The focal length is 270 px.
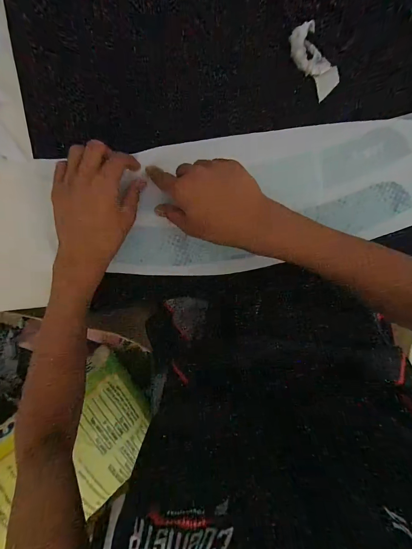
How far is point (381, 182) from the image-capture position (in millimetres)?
341

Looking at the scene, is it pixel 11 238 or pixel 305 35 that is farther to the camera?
pixel 11 238

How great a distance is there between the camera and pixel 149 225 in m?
0.34

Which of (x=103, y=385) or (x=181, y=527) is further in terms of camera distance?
(x=103, y=385)

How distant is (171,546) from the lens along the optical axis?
0.17 meters

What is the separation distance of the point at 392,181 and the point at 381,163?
28 mm

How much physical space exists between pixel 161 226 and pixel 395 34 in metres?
0.38

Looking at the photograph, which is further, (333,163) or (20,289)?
(20,289)

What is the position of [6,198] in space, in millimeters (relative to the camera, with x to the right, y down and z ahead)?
(-345, -131, 465)

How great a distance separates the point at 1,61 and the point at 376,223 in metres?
0.50

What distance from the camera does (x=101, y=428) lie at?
0.61 m

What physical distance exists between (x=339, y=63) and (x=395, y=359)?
38.0cm

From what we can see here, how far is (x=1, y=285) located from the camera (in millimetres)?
503

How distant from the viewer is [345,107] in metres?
0.39

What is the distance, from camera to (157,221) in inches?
13.51

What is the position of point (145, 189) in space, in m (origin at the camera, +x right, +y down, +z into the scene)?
(-0.074, -0.105, 0.332)

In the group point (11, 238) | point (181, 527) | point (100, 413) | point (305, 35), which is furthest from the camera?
point (100, 413)

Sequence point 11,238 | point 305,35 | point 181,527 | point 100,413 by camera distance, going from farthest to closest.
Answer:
point 100,413 > point 11,238 > point 305,35 > point 181,527

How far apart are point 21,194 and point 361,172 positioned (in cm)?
54.8

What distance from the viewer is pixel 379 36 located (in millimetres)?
341

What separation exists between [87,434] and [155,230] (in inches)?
20.32

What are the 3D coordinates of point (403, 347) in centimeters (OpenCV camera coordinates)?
(18.0, 6.7, 24.5)

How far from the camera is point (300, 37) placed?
30.7 centimetres
